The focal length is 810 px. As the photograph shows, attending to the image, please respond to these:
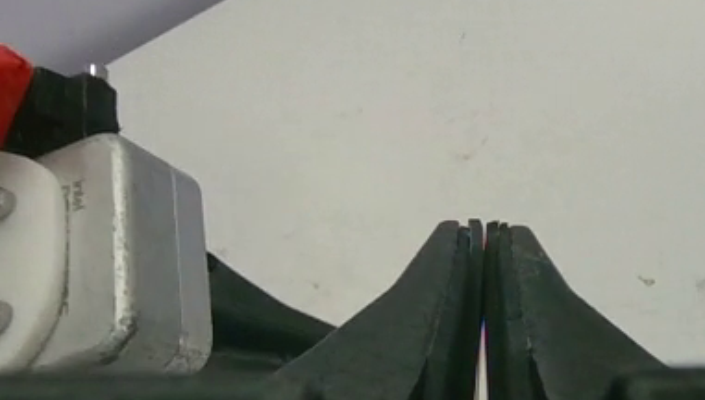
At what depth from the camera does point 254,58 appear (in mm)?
685

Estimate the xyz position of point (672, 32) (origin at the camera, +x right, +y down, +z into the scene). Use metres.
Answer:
(0.272, -0.143, 0.645)

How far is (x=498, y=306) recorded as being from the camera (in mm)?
103

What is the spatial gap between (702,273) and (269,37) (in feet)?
1.321

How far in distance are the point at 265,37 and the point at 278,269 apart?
0.776ft

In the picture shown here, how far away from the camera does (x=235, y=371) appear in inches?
9.40

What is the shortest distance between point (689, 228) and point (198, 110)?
38.2 cm

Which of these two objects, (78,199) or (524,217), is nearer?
(78,199)

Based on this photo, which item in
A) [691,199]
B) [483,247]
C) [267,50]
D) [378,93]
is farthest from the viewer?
[267,50]

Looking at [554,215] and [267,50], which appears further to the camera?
[267,50]

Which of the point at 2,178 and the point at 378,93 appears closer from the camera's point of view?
the point at 2,178

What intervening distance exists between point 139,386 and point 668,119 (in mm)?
609

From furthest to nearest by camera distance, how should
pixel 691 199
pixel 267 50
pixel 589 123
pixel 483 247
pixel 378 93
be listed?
pixel 267 50, pixel 378 93, pixel 589 123, pixel 691 199, pixel 483 247

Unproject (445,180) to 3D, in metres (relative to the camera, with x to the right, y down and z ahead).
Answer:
(0.068, -0.014, 0.580)

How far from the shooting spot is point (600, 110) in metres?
0.602

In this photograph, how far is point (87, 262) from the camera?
5.47 inches

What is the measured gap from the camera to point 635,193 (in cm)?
54.9

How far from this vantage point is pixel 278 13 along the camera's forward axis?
719 millimetres

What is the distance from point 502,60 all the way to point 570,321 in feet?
1.908

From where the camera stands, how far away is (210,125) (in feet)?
2.110

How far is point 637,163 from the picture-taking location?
22.21 inches

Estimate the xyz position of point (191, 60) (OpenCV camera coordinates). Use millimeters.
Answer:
(-130, -117, 694)
